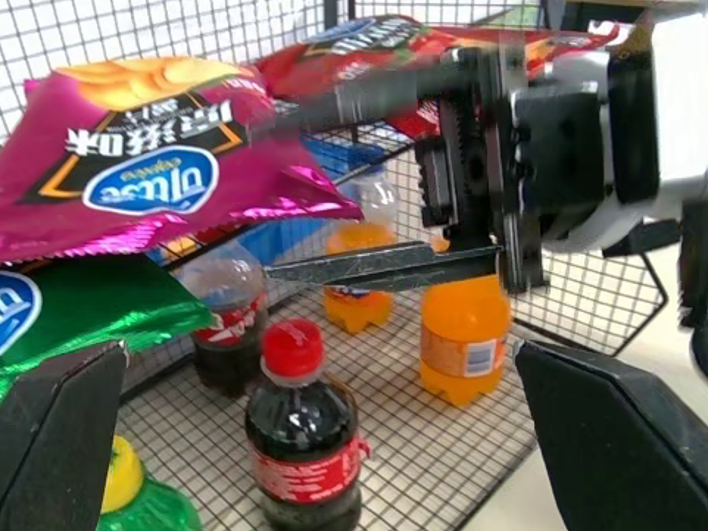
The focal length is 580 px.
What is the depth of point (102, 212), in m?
0.196
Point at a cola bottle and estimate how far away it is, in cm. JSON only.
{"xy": [306, 443], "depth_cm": 29.1}
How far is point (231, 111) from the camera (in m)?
0.236
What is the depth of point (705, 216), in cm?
14.2
